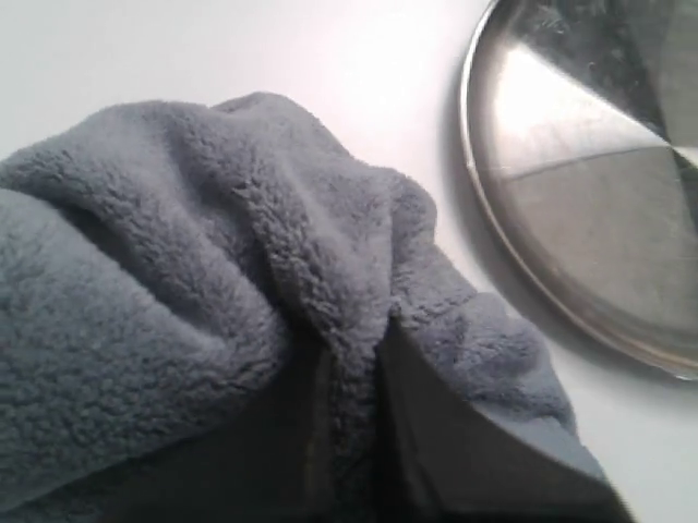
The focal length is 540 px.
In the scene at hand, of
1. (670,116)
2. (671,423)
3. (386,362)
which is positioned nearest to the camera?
(386,362)

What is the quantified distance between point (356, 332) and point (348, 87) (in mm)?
214

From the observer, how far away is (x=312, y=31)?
0.301 meters

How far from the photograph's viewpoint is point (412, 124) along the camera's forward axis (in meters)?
0.292

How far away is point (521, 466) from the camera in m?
0.063

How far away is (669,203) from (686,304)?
56 mm

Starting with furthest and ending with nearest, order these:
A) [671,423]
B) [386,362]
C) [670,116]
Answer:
1. [670,116]
2. [671,423]
3. [386,362]

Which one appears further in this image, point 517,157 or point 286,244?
point 517,157

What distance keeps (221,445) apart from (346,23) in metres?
0.280

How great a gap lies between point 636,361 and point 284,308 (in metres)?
0.226

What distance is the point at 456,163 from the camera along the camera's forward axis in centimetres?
28.7

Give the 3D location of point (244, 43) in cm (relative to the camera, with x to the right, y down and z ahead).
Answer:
(-5.6, -10.6, 29.3)

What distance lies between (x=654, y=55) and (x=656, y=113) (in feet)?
0.130

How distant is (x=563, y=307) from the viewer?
263mm

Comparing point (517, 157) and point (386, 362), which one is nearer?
point (386, 362)

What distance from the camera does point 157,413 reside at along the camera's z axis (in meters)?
0.105

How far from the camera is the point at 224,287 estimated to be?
0.113 m

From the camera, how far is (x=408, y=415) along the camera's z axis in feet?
0.249

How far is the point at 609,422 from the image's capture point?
0.850 ft

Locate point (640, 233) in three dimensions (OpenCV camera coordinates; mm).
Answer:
(156, -2, 288)

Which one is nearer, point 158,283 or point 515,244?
point 158,283

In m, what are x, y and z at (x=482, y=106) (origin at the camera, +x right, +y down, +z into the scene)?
(0.073, -0.071, 0.291)

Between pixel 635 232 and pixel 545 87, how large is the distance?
0.306 feet
